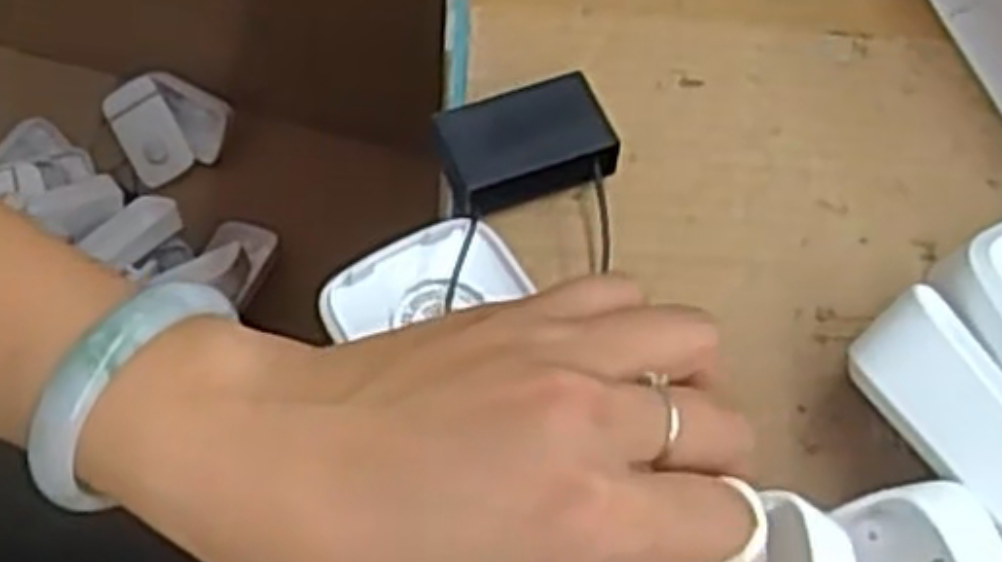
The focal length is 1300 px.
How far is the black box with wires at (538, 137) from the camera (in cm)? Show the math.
Opposite edges: (441, 172), (610, 120)
Real size ≈ 5.2 cm
Apparent size = √((610 − 441)² + (172 − 120)²) = 177 px
Distance = focal length × real size ÷ apparent size = 1300 × 5.2 ÷ 177 = 38.2 cm
